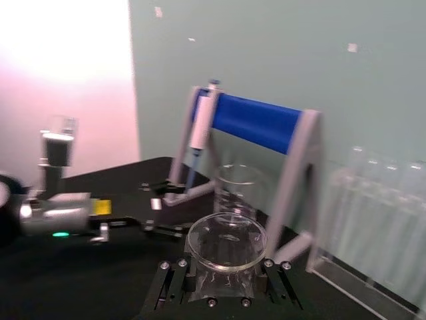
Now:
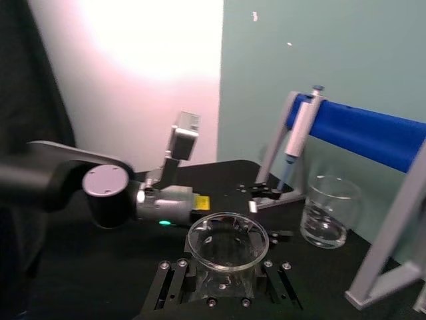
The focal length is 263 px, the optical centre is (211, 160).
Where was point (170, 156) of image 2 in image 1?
[47, 163]
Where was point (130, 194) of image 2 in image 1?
[12, 210]
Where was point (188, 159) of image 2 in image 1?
[67, 164]
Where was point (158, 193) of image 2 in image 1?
[47, 204]
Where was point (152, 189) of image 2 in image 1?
[37, 200]
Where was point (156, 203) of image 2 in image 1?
[44, 215]
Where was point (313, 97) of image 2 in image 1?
[209, 90]
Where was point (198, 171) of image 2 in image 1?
[115, 173]
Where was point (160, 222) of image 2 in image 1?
[53, 234]
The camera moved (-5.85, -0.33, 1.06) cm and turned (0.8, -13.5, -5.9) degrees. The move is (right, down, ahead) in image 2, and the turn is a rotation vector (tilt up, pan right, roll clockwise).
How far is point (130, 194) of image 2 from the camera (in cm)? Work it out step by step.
In image 1: (12, 210)
Lens distortion: small
Corrected for the turn = (12, 210) rotated by (-0.8, 13.5, 5.9) degrees = (92, 192)
Disparity in x = 92 − 130 = -38 px
Pixels from centre = 92 − 211 = -119 px
Depth = (focal length × move right − pixels from centre × move ahead) / disparity = (263 × (-5.85) − (-119) × 1.06) / (-38) = (-1538.55 − (-126.14)) / (-38) = -1412.41 / (-38) = 37.2 cm
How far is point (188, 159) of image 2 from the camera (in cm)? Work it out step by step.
In image 1: (67, 164)
Lens distortion: small
Corrected for the turn = (67, 164) rotated by (-0.8, 13.5, 5.9) degrees = (140, 157)
Disparity in x = 140 − 188 = -48 px
Pixels from centre = 140 − 211 = -71 px
Depth = (focal length × move right − pixels from centre × move ahead) / disparity = (263 × (-5.85) − (-71) × 1.06) / (-48) = (-1538.55 − (-75.26)) / (-48) = -1463.29 / (-48) = 30.5 cm
